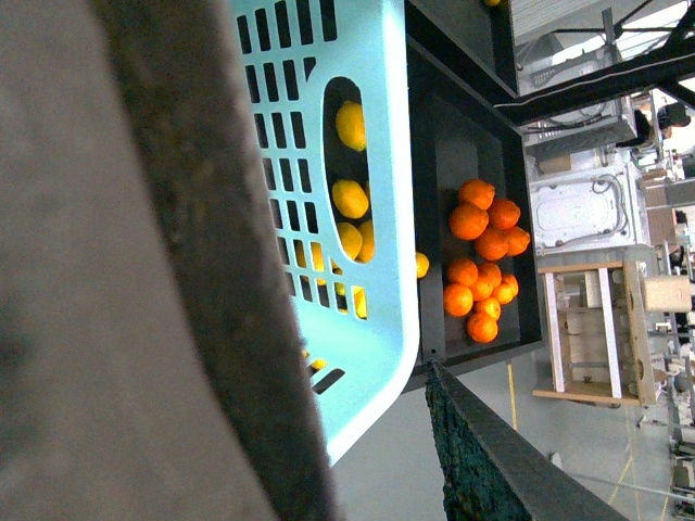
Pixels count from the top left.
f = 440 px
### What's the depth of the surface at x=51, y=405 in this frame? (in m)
0.063 m.

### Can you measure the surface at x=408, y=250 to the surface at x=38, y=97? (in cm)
18.8 cm.

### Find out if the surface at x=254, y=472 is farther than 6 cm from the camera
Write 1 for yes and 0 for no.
1

